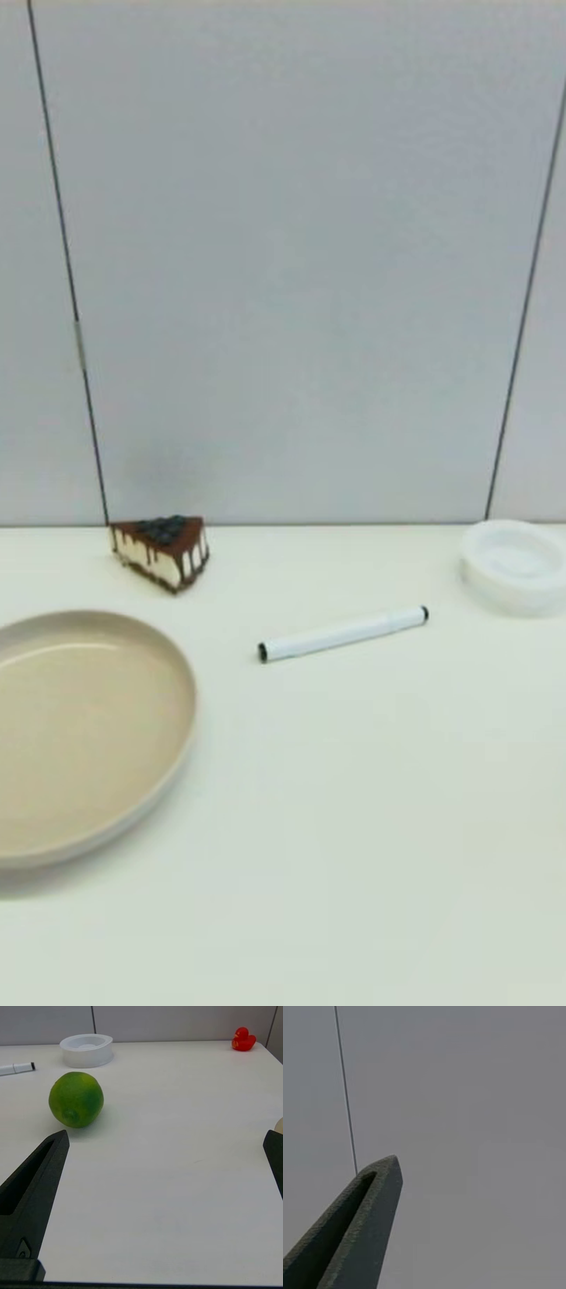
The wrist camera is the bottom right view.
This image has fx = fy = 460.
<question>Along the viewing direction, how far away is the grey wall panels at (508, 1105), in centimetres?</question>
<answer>Looks like 58.1 centimetres.</answer>
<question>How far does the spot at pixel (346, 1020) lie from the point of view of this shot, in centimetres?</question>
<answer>The camera is 62.5 centimetres from the spot at pixel (346, 1020).</answer>
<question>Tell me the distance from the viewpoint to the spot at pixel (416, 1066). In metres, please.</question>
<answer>0.607 metres.</answer>
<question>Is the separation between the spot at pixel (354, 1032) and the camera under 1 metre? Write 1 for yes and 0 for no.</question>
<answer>1</answer>
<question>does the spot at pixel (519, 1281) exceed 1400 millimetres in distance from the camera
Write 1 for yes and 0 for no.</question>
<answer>0</answer>
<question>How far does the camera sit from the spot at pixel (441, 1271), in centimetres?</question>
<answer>It's roughly 59.6 centimetres from the lens.</answer>
